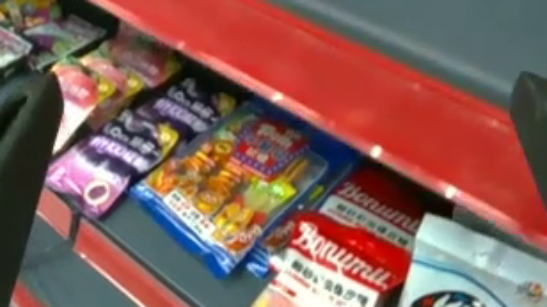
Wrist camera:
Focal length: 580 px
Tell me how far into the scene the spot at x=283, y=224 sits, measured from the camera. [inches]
26.4 inches
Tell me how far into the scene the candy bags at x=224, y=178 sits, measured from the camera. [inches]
27.3 inches
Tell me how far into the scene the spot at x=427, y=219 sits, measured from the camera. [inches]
24.2 inches
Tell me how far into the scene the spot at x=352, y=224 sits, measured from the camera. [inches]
26.5 inches
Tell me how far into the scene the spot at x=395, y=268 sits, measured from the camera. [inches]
23.8 inches
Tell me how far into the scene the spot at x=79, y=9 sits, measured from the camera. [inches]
39.0 inches
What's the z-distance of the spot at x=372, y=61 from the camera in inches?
9.7 inches
